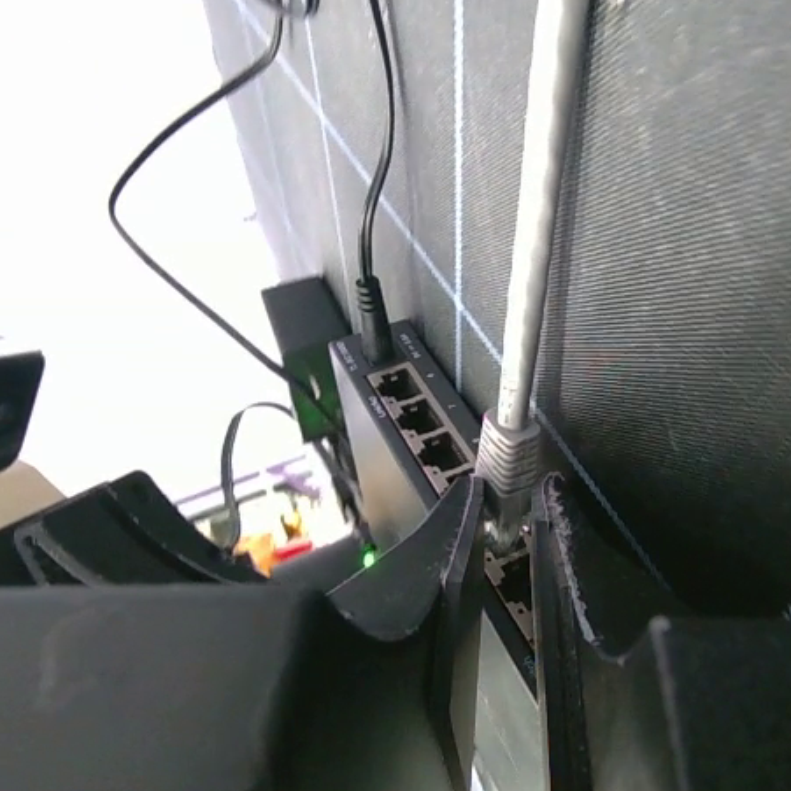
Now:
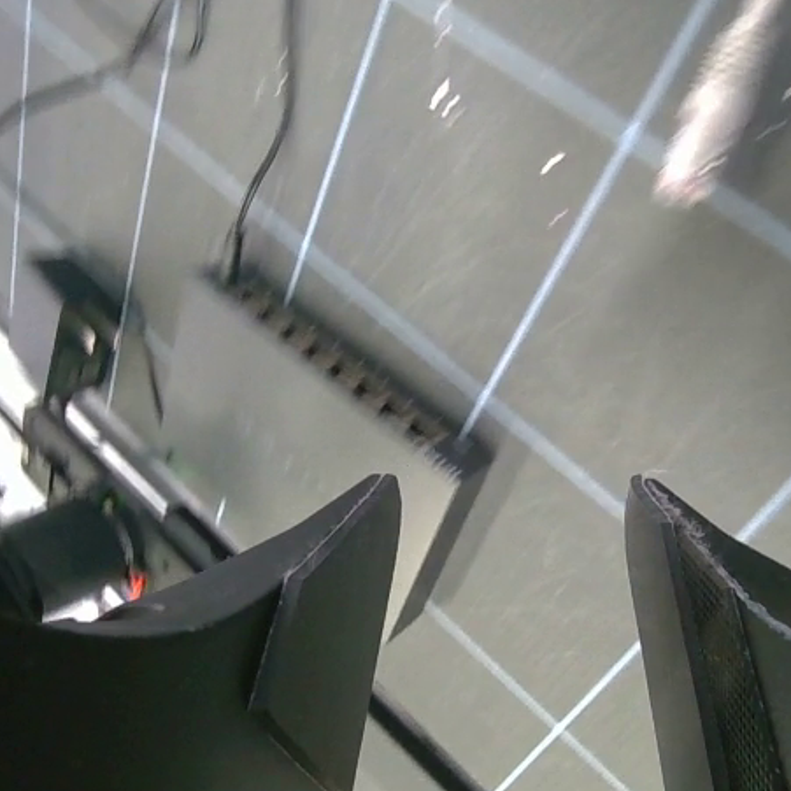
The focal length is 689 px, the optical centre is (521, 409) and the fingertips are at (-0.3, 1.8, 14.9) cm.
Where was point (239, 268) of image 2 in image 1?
[390, 335]
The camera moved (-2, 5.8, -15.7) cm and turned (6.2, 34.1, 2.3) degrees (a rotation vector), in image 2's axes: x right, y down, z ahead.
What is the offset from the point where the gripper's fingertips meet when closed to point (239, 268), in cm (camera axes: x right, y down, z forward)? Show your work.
Same point in image 1: (390, 335)
Lens distortion: small
Corrected for the turn = (390, 335) rotated by (-6.2, -34.1, -2.3) degrees = (-165, 416)
Parallax in x = -165 - 239 = -404 px
Pixels from centre = -165 - 521 = -686 px
Depth = (focal length · move right - pixels from centre · move ahead) / parallax = (689 · (-2) - (-686) · (-15.7)) / (-404) = (-1378 - 10770.2) / (-404) = -12148.2 / (-404) = 30.1 cm
Right of the camera = (x - centre x) · depth / focal length = (239 - 521) · 30.1 / 689 = -12.3 cm
Down from the camera = (y - centre y) · depth / focal length = (268 - 409) · 30.1 / 689 = -6.2 cm
From the fingertips = (right, down, depth) - fingertips = (-12.3, -6.2, 30.1) - (-0.3, 1.8, 14.9) = (-12.0, -8.0, 15.2) cm
Would the fingertips close on that exact spot? no
